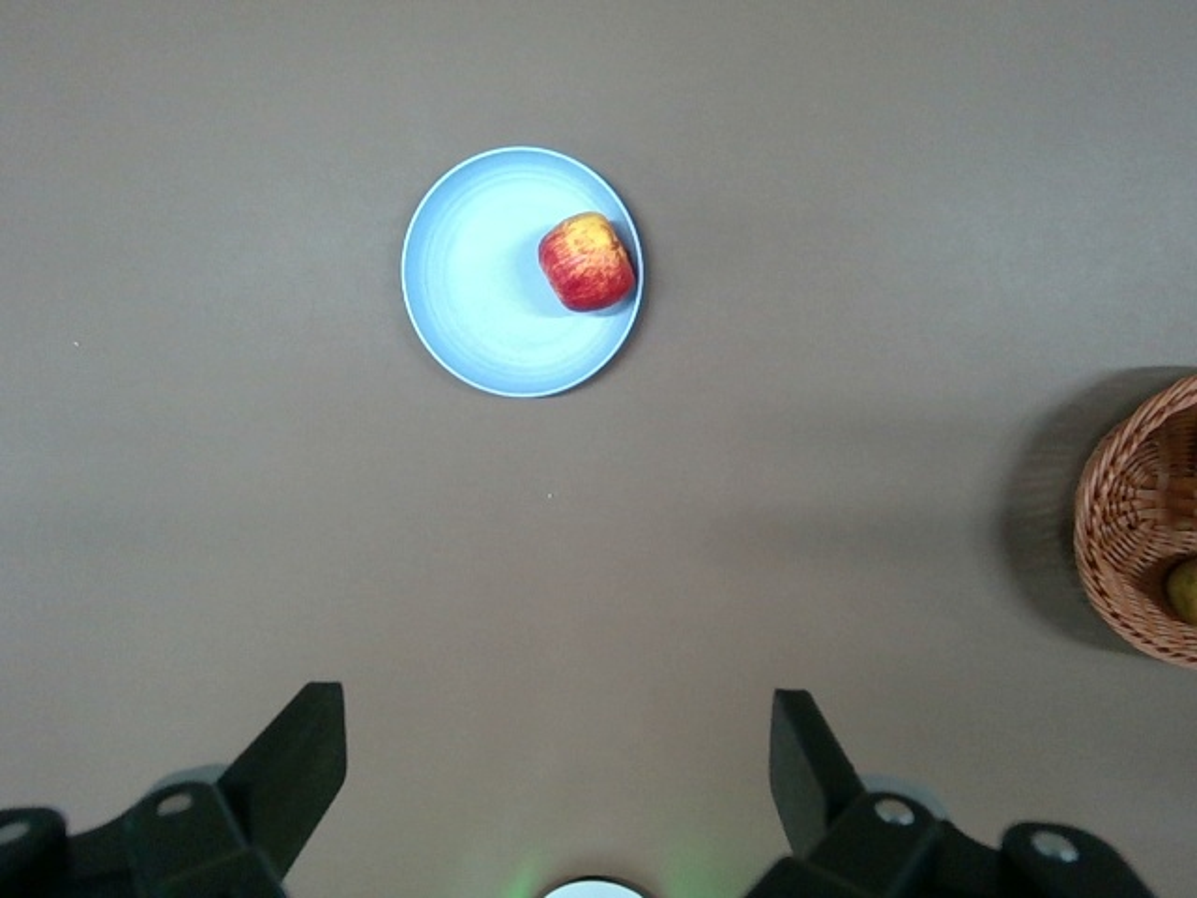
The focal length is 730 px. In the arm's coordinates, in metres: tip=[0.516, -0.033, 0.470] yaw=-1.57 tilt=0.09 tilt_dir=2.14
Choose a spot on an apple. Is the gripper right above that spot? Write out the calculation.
Apple: at (584, 257)
Where the gripper would land: (633, 453)
Offset right in the picture ≈ -0.030 m
Offset up in the picture ≈ 0.157 m
Picture right, in the arm's axes = (cos(yaw), sin(yaw)) = (cos(-1.57), sin(-1.57)) = (0.001, -1.000)
Picture up, in the arm's axes = (-sin(yaw), cos(yaw)) = (1.000, 0.001)
Move = offset right × picture right + offset up × picture up = -0.030 × (0.001, -1.000) + 0.157 × (1.000, 0.001) = (0.157, 0.030) m
New position = tip + move = (0.516, -0.033) + (0.157, 0.030) = (0.673, -0.003) m
Length of the move = √(0.157² + 0.030²) = 0.160 m
Lined up (within 0.02 m)? 0.160 ≥ 0.02, so no
